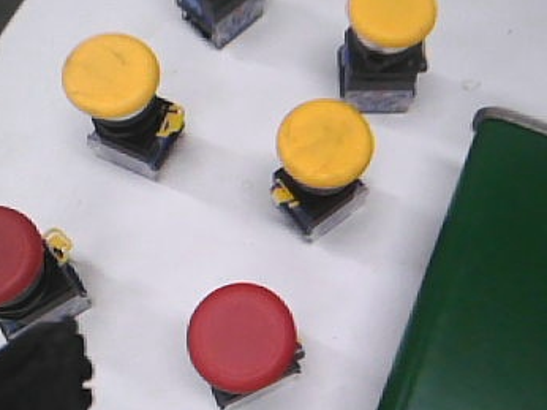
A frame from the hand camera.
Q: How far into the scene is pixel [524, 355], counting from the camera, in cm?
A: 27.7 cm.
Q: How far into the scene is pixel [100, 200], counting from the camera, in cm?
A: 36.9 cm.
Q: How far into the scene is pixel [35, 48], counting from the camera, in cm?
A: 39.9 cm.
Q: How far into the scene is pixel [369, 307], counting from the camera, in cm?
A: 34.8 cm.
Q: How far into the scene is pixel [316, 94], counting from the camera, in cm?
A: 38.7 cm.
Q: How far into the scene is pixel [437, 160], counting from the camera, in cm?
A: 37.3 cm.
